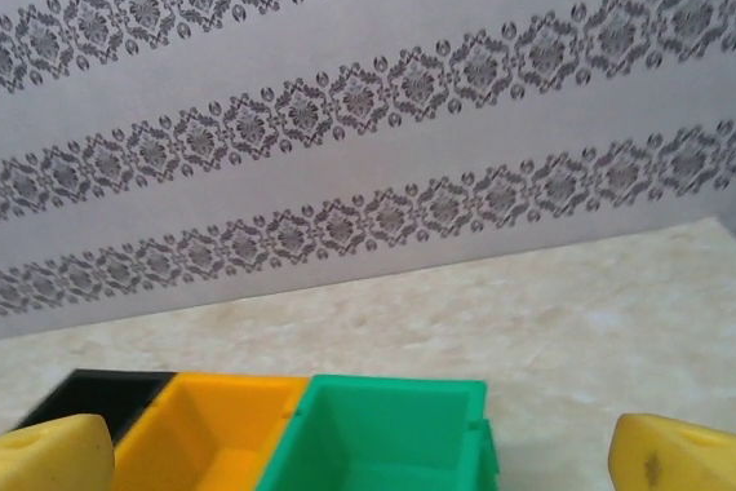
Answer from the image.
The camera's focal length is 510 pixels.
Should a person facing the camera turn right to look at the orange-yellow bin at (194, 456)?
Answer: yes
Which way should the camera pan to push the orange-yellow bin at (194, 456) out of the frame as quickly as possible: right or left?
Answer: right
